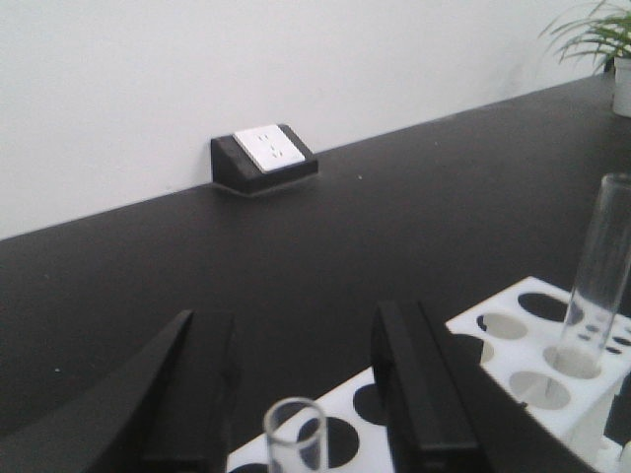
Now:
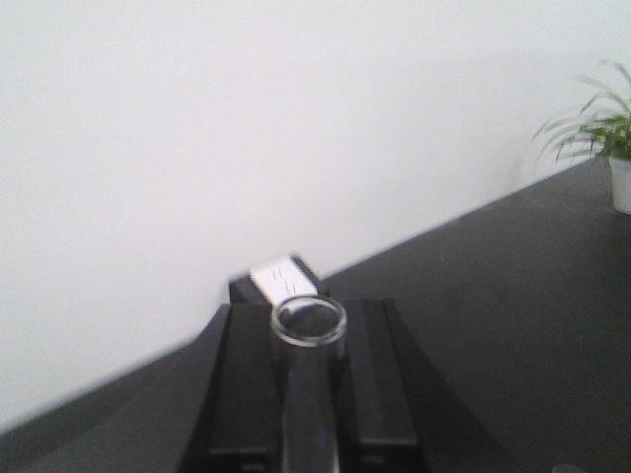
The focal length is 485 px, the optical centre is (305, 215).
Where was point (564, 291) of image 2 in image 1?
[561, 172]
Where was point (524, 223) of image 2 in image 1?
[521, 120]
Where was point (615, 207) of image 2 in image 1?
[615, 110]
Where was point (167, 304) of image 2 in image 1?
[142, 153]
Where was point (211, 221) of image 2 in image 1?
[193, 67]
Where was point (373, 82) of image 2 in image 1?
out of view
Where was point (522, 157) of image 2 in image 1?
[524, 59]
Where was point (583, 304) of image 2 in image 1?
[580, 183]
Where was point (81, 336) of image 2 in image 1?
[47, 172]
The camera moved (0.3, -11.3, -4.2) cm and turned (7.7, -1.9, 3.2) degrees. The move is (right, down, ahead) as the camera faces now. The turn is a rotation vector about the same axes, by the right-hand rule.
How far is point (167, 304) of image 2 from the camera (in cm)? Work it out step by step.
Match in image 1: (142, 153)
Lens distortion: small
With the camera's turn undone = (142, 153) rotated by (-7.7, 1.9, -3.2) degrees = (159, 227)
Shift in y = 227 - 304 = -77 px
Pixels from centre = 227 - 215 = 12 px
Depth = (focal length × move down - pixels from centre × move ahead) / shift = (485 × (-11.3) - 12 × (-4.2)) / (-77) = (-5480.5 - (-50.4)) / (-77) = -5430.1 / (-77) = 70.5 cm
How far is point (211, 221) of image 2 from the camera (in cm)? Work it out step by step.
Match in image 1: (193, 67)
Lens distortion: small
With the camera's turn undone = (193, 67) rotated by (-7.7, 1.9, -3.2) degrees = (207, 142)
Shift in y = 142 - 221 = -79 px
Pixels from centre = 142 - 215 = -73 px
Depth = (focal length × move down - pixels from centre × move ahead) / shift = (485 × (-11.3) - (-73) × (-4.2)) / (-79) = (-5480.5 - 306.6) / (-79) = -5787.1 / (-79) = 73.3 cm
